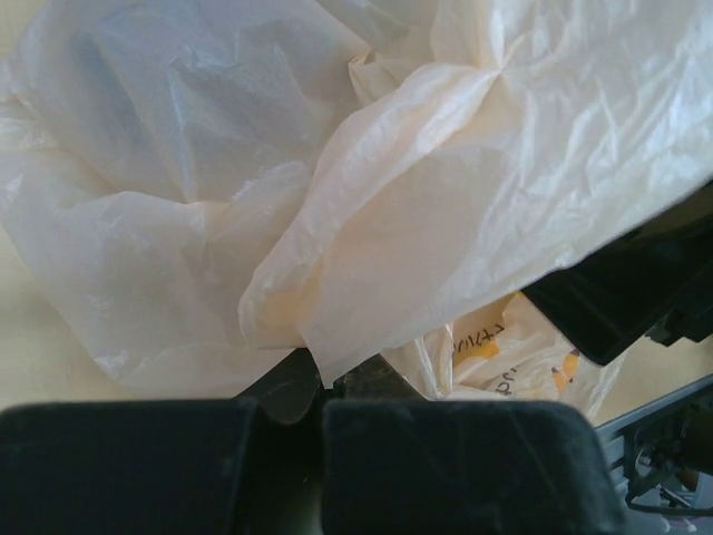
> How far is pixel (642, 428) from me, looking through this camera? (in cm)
About 43.2 centimeters from the camera.
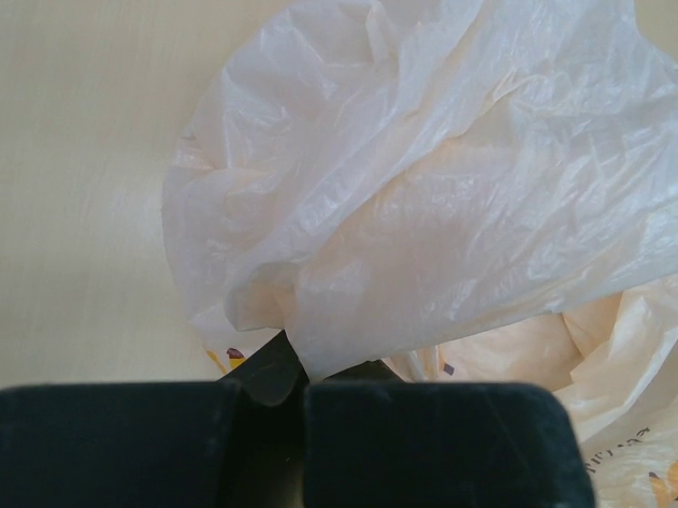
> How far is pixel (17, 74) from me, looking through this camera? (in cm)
About 24.0 centimeters from the camera.
